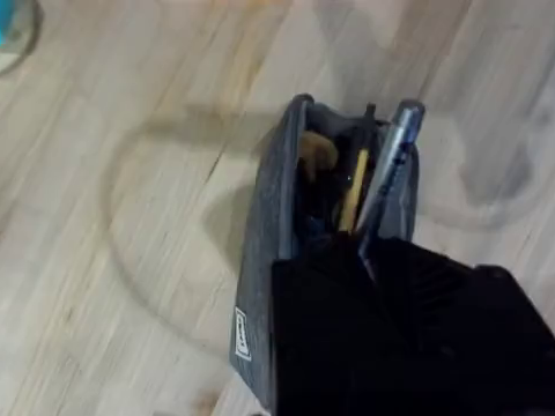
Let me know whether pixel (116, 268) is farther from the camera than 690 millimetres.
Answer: no
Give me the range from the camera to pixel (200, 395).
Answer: approx. 360 millimetres
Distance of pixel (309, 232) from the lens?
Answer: approx. 326 millimetres
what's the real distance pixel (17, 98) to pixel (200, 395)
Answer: approx. 296 millimetres
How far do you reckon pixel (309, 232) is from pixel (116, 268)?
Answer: approx. 167 millimetres
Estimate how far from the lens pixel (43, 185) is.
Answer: approx. 348 millimetres
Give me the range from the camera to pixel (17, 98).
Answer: approx. 346 millimetres
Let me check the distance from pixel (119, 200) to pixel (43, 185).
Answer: approx. 65 millimetres
